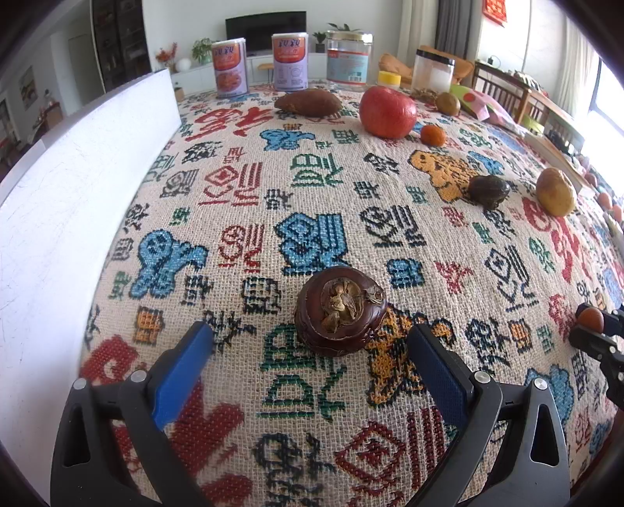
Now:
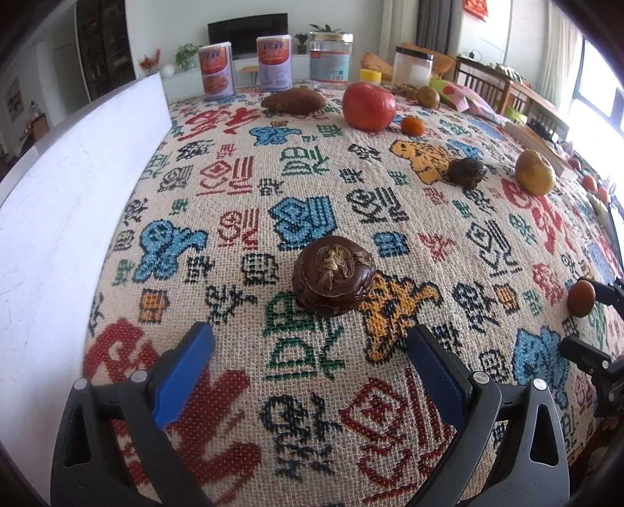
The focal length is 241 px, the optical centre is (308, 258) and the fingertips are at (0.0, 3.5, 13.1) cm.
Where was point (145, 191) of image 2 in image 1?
[147, 195]
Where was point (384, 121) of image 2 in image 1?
[404, 129]
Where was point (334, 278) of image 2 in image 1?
[340, 319]
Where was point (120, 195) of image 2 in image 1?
[122, 199]
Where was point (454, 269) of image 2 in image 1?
[469, 303]
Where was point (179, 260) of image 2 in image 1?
[177, 278]
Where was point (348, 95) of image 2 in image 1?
[367, 99]
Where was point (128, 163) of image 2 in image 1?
[131, 165]
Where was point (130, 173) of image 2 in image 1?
[133, 174]
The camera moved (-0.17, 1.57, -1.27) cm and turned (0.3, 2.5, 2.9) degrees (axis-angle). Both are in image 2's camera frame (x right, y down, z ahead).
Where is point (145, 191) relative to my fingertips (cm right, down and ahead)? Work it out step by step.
Same point in image 1: (147, 195)
Lens distortion: too large to triangulate
Depth by eye ≈ 19.1 cm
Right of the camera ≈ -16.1 cm
Down from the camera ≈ -6.6 cm
From the fingertips = (right, down, depth) - fingertips = (-16.1, -6.6, 19.1) - (0.0, 3.5, 13.1) = (-16.1, -10.1, 6.0) cm
Would closing now pinch that exact spot? no
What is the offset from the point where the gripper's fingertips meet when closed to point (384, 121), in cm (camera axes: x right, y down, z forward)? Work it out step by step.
Same point in image 1: (404, 129)
Lens distortion: too large to triangulate
Depth by eye ≈ 23.8 cm
Right of the camera ≈ 8.8 cm
Down from the camera ≈ -15.9 cm
From the fingertips = (right, down, depth) - fingertips = (8.8, -15.9, 23.8) - (0.0, 3.5, 13.1) = (8.8, -19.4, 10.7) cm
Would closing now pinch that exact spot? no
